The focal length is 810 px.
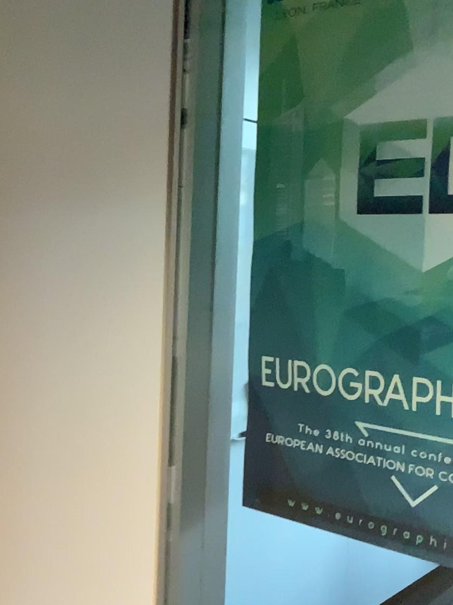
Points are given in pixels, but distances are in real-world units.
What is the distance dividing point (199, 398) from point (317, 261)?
0.19 m

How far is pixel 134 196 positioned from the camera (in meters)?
0.89

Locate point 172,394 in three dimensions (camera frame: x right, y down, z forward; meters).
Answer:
(-0.06, 0.10, 0.87)

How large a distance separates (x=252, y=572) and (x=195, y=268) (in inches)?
88.3

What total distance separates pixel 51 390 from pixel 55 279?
0.44 feet

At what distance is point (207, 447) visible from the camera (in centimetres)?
89

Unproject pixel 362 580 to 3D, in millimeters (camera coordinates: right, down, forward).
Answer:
(400, 819, 2441)

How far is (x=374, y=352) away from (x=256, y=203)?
0.22 meters

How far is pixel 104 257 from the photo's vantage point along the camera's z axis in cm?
92

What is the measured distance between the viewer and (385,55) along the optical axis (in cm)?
81

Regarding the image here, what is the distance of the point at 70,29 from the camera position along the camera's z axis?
942 mm

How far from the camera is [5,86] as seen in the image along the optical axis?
102 centimetres

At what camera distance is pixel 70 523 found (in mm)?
966

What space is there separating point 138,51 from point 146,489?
479 mm

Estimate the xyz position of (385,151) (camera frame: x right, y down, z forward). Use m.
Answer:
(0.16, -0.15, 0.81)

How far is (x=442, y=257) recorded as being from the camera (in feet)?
2.56

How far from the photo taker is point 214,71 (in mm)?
871
